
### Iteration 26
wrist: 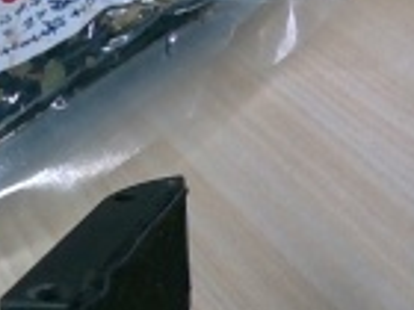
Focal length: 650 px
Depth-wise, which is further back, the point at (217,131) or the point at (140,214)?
the point at (217,131)

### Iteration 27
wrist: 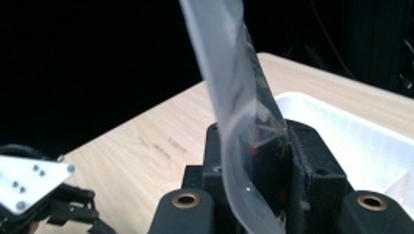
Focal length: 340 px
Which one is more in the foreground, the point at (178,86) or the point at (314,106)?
the point at (314,106)
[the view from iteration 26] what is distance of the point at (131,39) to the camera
0.195 m
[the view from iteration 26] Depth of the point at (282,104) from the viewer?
0.180 m
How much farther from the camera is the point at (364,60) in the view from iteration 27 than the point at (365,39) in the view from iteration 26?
1.273 m
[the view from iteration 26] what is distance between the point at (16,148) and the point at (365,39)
0.103 m
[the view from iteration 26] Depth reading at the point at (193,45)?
0.194 m
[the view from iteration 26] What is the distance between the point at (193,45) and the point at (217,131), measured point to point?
0.028 m
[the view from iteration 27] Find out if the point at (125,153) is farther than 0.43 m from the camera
yes
